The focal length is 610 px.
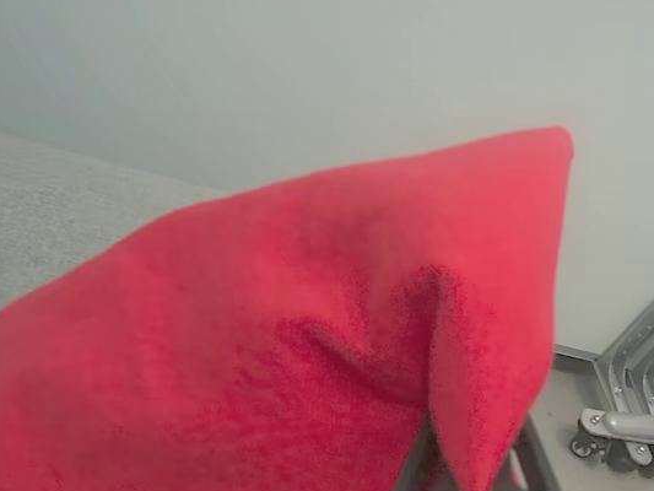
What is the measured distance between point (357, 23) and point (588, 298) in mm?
473

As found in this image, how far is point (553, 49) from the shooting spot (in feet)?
1.989

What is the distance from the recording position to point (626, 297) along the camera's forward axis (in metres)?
0.804

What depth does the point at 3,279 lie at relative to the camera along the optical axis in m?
0.311

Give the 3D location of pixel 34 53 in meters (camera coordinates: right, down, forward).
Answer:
(-0.246, -0.160, 0.627)

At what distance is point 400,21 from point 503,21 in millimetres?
97

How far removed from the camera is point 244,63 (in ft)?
2.053

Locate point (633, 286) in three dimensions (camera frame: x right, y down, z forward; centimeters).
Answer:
(42.6, 5.0, 79.2)

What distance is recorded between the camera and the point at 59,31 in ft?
2.015

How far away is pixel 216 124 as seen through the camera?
664mm

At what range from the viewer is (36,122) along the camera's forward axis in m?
0.665

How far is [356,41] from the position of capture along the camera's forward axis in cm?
61.1

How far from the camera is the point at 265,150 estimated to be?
0.680 meters

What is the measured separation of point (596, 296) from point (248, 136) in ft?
1.638

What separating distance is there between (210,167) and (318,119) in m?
0.124

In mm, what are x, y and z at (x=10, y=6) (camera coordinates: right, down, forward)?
(-253, -190, 603)
